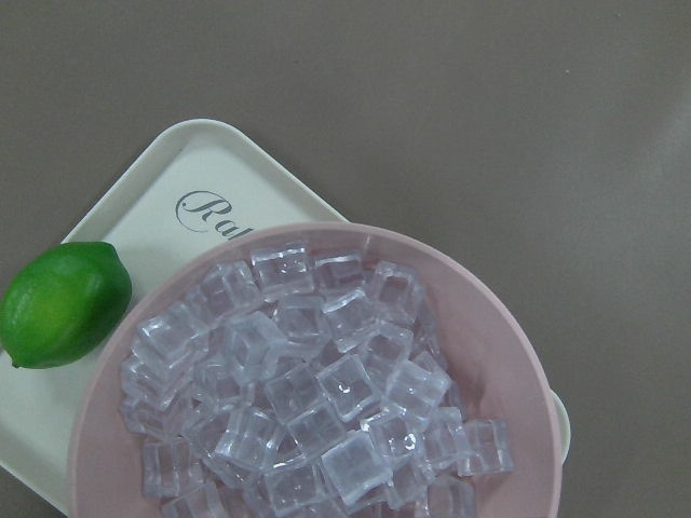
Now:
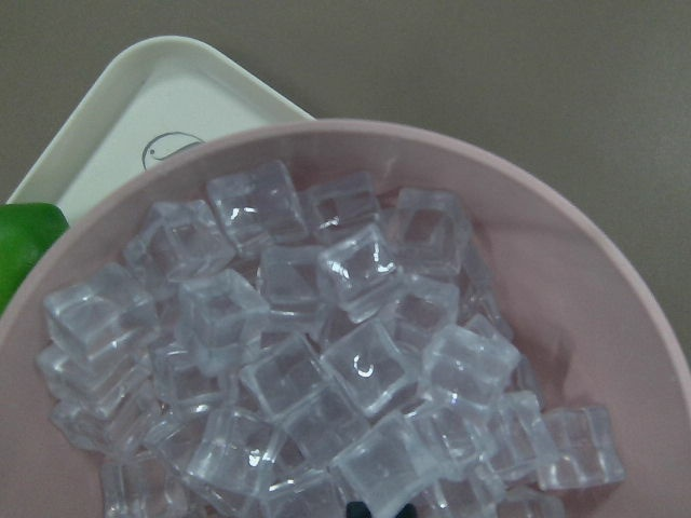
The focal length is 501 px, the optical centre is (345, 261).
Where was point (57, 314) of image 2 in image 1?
[145, 337]
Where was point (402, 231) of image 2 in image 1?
[377, 291]
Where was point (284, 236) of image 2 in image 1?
[297, 290]
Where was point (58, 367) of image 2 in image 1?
[134, 371]
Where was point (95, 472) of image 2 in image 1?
[138, 451]
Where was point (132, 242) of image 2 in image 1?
[195, 289]
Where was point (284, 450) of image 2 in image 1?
[284, 441]
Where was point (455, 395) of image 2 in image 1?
[405, 409]
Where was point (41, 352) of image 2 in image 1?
[125, 360]
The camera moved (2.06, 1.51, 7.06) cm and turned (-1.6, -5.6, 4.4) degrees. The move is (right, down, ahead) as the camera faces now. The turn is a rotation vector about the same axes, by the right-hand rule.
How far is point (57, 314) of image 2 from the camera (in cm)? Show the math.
Match in image 1: (145, 337)
Lens distortion: small
Corrected for the turn = (145, 337) rotated by (1.6, 5.6, -4.4) degrees = (206, 333)
Disparity in x = 206 − 57 = 149 px
Pixels from centre = 206 − 345 = -139 px
Depth = (focal length × move right − pixels from centre × move ahead) ÷ disparity = (501 × 2.06 − (-139) × 7.06) ÷ 149 = (1032.06 − (-981.34)) ÷ 149 = 2013.4 ÷ 149 = 13.5 cm
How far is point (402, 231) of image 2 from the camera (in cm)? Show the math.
Match in image 1: (377, 291)
Lens distortion: small
Corrected for the turn = (377, 291) rotated by (1.6, 5.6, -4.4) degrees = (428, 273)
Disparity in y = 273 − 231 = 42 px
Pixels from centre = 273 − 261 = 12 px
Depth = (focal length × move down − pixels from centre × move ahead) ÷ disparity = (501 × 1.51 − 12 × 7.06) ÷ 42 = (756.51 − 84.72) ÷ 42 = 671.79 ÷ 42 = 16.0 cm
